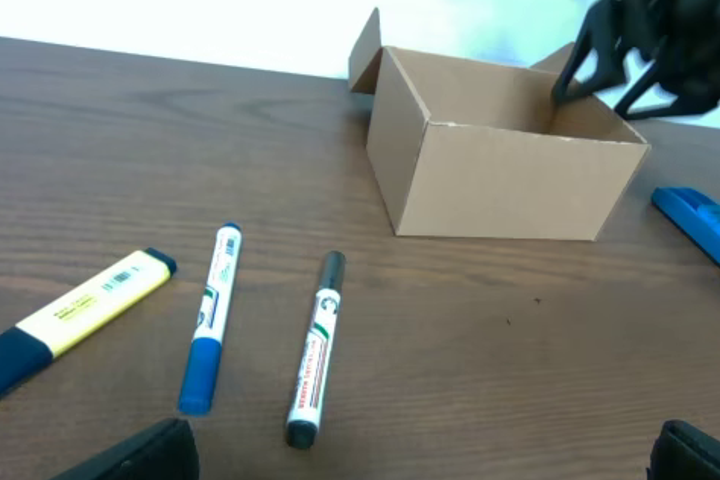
### how much distance between gripper fingers and the black cap at column 303, row 430
15.9 centimeters.

### Given the gripper's current pointing direction, how far ahead of the fingertips is the blue marker at column 214, row 303?
17.1 centimeters.

### Align with the blue marker at column 214, row 303: left or right?
Left.

### Must the jaws be moved left so they line up with the highlighter at column 23, row 350? Reply YES or NO.
YES.

### find the forward offset of the highlighter at column 23, row 350 from the fingertips along the tool axis
12.0 centimeters.

